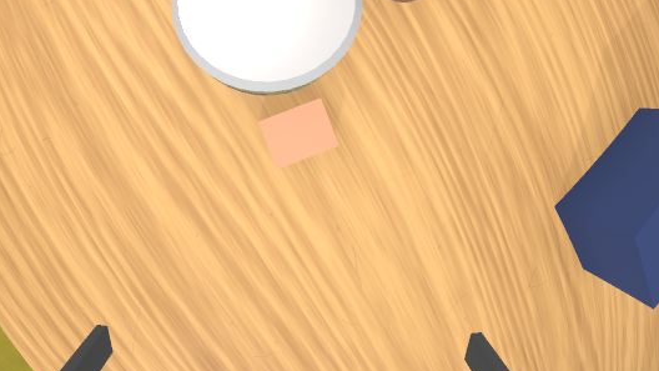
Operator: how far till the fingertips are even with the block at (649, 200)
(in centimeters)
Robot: About 6 centimeters, forward only.
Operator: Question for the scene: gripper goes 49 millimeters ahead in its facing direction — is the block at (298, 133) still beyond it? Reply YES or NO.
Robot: YES
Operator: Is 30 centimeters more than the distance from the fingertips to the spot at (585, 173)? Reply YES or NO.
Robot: YES
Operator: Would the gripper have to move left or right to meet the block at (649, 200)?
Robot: right
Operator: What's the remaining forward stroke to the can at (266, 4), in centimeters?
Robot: 8 centimeters ahead.
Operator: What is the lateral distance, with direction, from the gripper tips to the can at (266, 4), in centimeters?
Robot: Something like 1 centimeter to the left.
